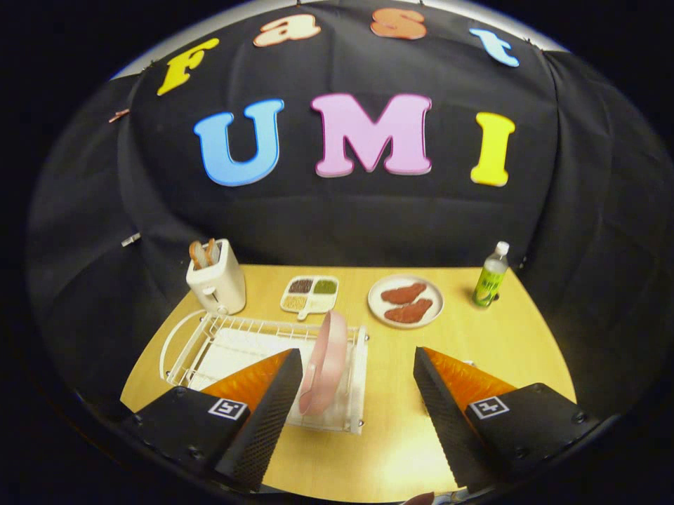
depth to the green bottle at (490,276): 0.435 meters
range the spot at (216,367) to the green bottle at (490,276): 0.660 meters
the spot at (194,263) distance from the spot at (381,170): 0.607 meters
